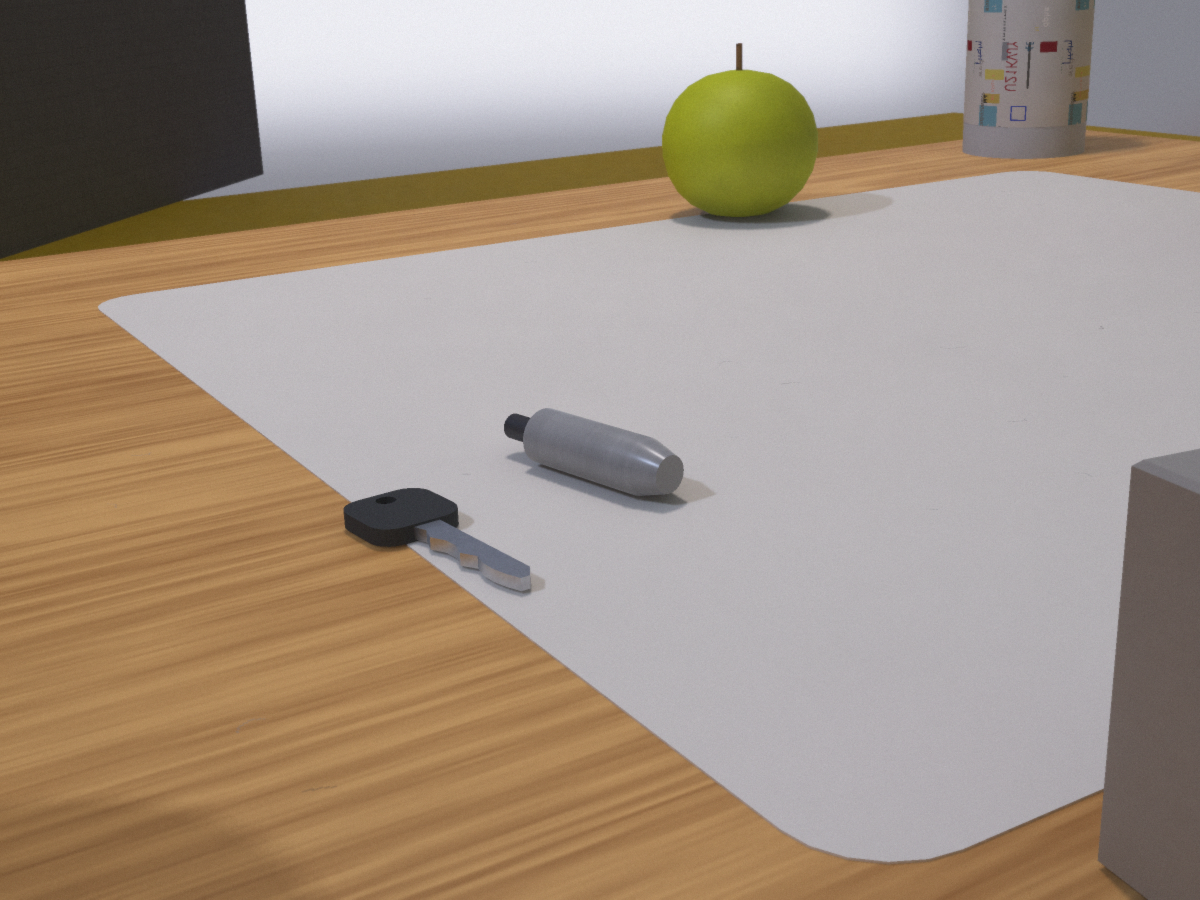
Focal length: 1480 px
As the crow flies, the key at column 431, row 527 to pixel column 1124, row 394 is 0.173m.
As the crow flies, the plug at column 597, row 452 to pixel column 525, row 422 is 0.027m.
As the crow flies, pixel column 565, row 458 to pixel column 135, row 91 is 4.544m.
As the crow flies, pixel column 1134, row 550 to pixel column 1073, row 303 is 0.292m.
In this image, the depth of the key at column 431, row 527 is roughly 0.273m.
